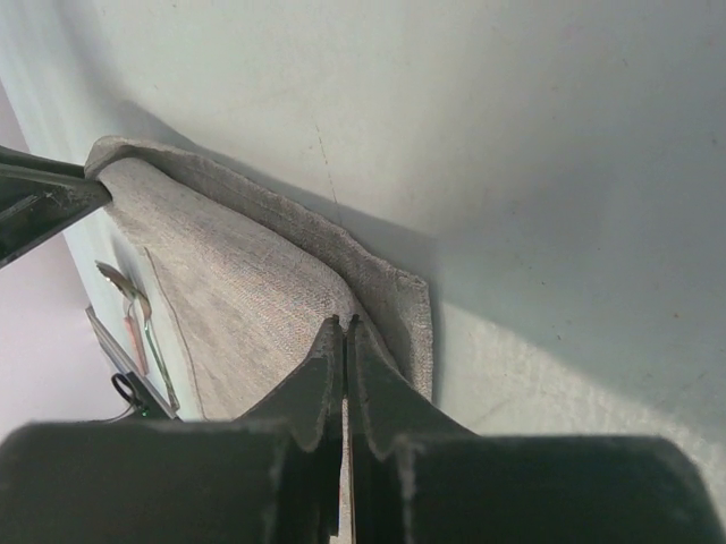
Question: Report the depth value at the surface at (577, 110).
Answer: Approximately 9.6 centimeters

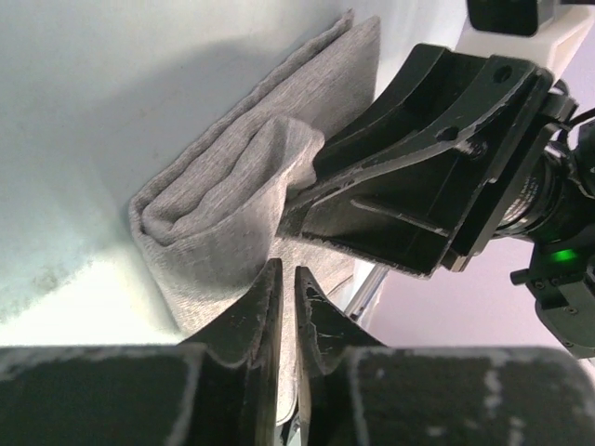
Question: Report the depth value at the surface at (40, 243).
Answer: Approximately 9.8 centimeters

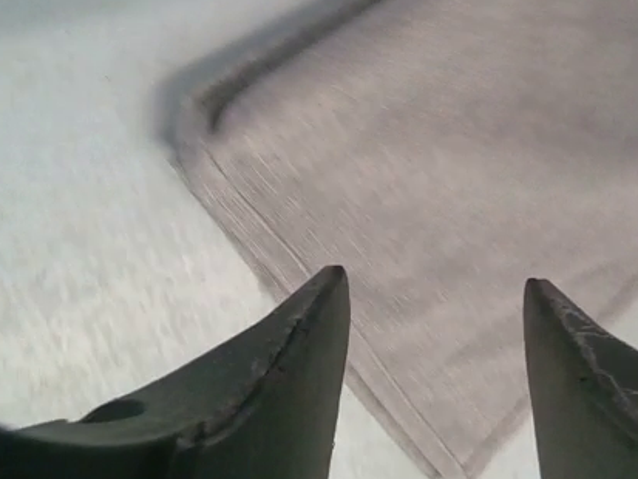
Question: Report the depth value at the surface at (444, 288).
Answer: Approximately 28.9 centimeters

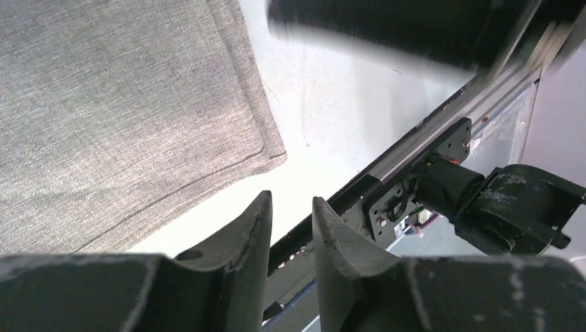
Question: Report the depth value at the surface at (341, 162).
Answer: Approximately 29.3 centimeters

